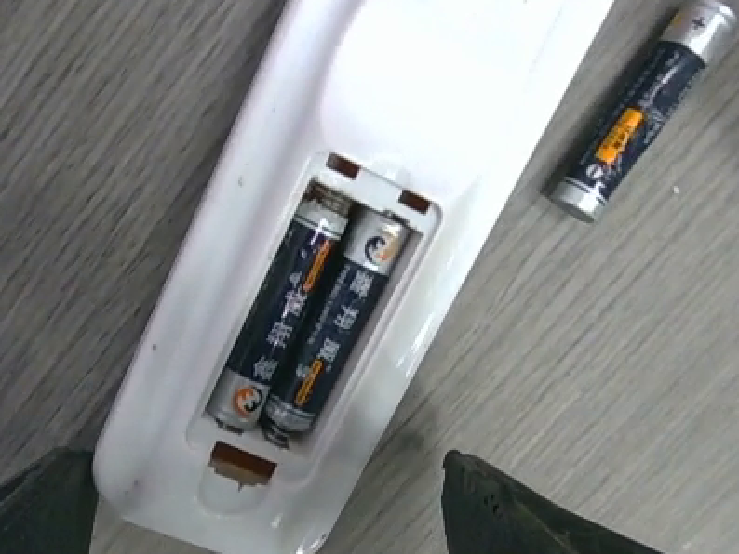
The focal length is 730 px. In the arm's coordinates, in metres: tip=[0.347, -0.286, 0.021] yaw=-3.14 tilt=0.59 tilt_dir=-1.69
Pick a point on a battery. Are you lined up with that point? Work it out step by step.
Battery: pixel (698, 34)
Going straight down, the gripper lands at: (268, 466)
Gap right in the picture ≈ 0.077 m
Gap up in the picture ≈ 0.082 m
Picture right, in the arm's axes = (cos(yaw), sin(yaw)) = (cos(-3.14), sin(-3.14)) = (-1.000, -0.002)
Picture up, in the arm's axes = (-sin(yaw), cos(yaw)) = (0.002, -1.000)
Move = gap right · picture right + gap up · picture up = 0.077 · (-1.000, -0.002) + 0.082 · (0.002, -1.000) = (-0.077, -0.082) m
New position = tip + move = (0.347, -0.286) + (-0.077, -0.082) = (0.270, -0.368) m
Length of the move = √((-0.077)² + (-0.082)²) = 0.112 m
Lined up (within 0.02 m)? 0.112 ≥ 0.02, so no
